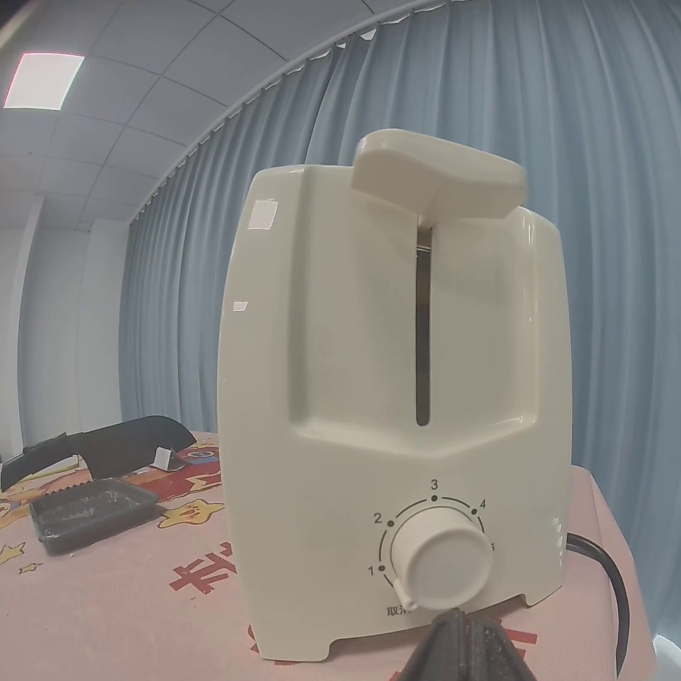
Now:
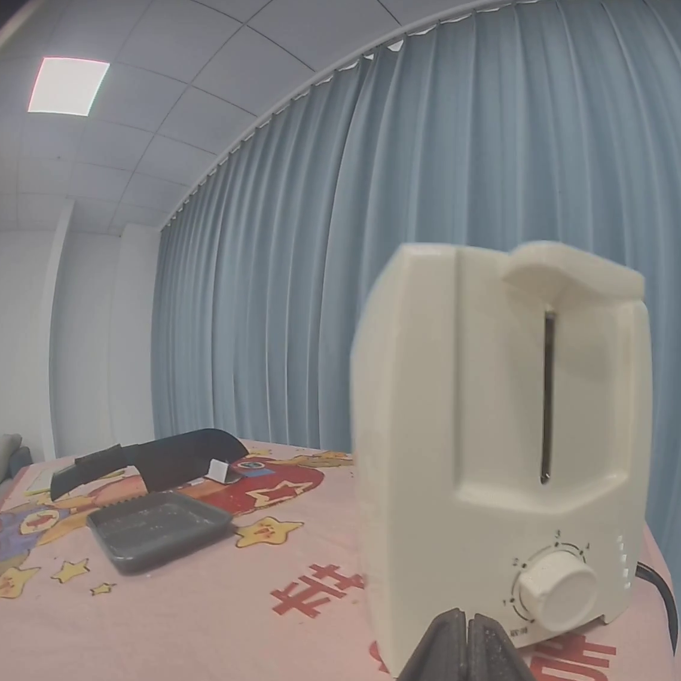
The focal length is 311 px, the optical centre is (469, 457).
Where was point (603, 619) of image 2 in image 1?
[523, 600]
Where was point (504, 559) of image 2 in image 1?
[367, 515]
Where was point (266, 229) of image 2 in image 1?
[231, 218]
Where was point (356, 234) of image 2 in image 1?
hidden
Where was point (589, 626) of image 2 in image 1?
[504, 607]
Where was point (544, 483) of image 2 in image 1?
[421, 425]
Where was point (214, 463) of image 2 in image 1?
[159, 451]
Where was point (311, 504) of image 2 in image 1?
hidden
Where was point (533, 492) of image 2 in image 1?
[403, 434]
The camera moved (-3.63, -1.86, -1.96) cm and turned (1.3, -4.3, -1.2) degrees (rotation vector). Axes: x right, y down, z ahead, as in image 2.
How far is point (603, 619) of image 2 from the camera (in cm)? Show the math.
In image 1: (523, 600)
Lens distortion: too large to triangulate
Estimated depth ≈ 13.8 cm
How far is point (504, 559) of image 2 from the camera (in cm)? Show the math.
In image 1: (367, 515)
Lens distortion: small
Without the rotation = (367, 515) rotated by (-1.3, 4.3, 1.2) degrees = (391, 519)
Shift in x = 391 − 504 = -113 px
Pixels from centre = 391 − 469 = -78 px
Depth = (focal length × move right − pixels from centre × move ahead) / shift = (311 × (-3.63) − (-78) × (-1.96)) / (-113) = (-1128.93 − 152.88) / (-113) = -1281.81 / (-113) = 11.3 cm
